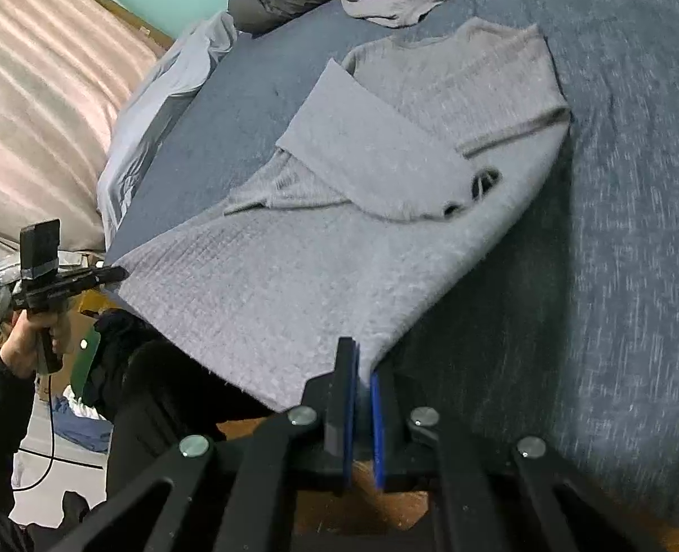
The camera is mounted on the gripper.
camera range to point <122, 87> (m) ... 1.445
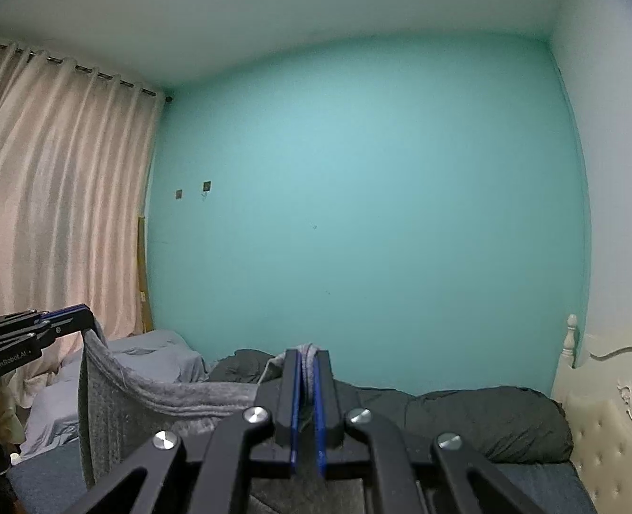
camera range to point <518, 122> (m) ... 1.100
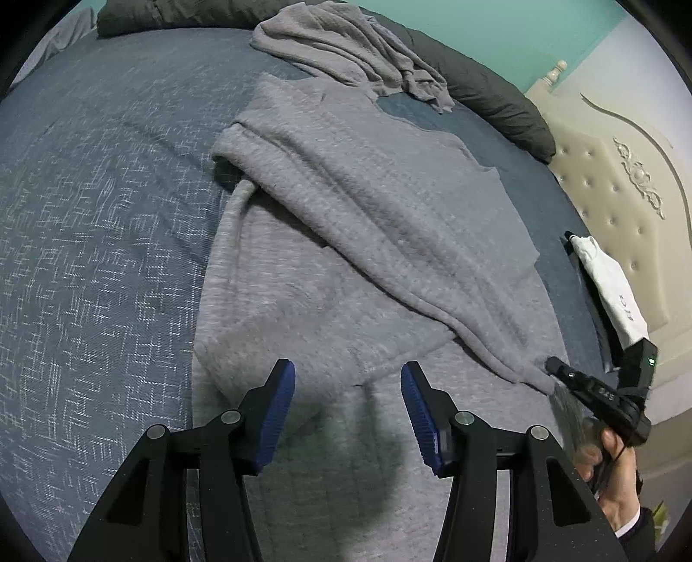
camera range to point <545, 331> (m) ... 0.307
